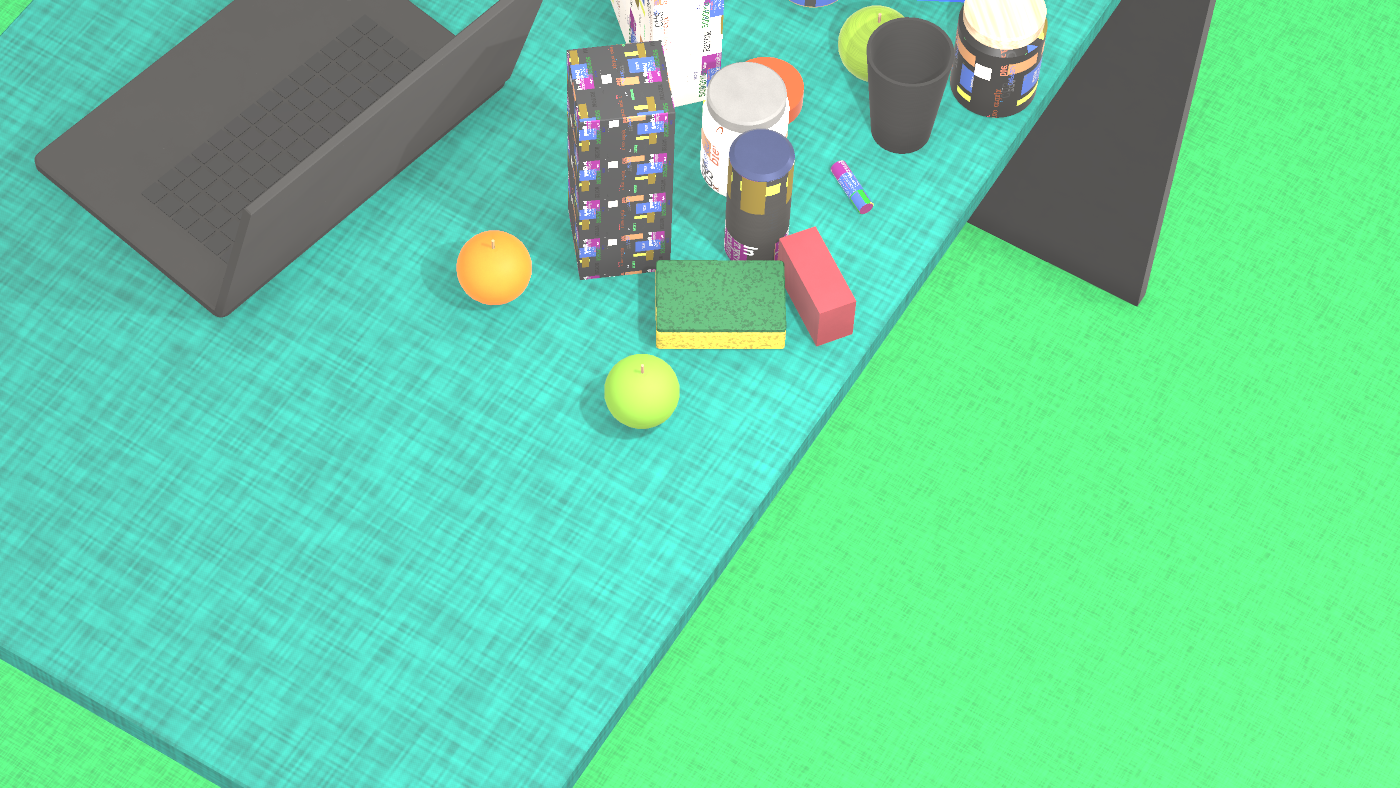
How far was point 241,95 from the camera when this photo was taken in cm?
294.0

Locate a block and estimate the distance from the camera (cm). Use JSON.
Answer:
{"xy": [817, 286], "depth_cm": 280.6}

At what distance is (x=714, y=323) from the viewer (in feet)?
9.199

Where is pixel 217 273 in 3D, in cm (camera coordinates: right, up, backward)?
(-39.7, 9.9, -284.1)

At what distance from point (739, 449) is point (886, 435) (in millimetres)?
979

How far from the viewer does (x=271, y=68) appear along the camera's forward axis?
2.957 meters

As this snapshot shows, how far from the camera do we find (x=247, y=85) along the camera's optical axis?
2946 mm

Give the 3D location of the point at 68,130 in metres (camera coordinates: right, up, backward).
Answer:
(-0.534, 0.223, -2.916)

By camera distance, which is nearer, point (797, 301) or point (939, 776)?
point (797, 301)

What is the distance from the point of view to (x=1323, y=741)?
139.94 inches

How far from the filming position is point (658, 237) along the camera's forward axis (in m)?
2.826

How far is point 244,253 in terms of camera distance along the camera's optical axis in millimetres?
2712

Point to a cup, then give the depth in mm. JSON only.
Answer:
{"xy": [906, 81], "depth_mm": 2939}

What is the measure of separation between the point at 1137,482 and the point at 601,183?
1143 millimetres

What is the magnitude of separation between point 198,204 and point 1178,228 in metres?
1.403

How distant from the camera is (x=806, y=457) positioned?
12.215 feet

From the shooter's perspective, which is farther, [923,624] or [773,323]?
[923,624]

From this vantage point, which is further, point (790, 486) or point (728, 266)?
point (790, 486)

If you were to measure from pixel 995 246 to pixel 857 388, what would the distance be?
0.250m
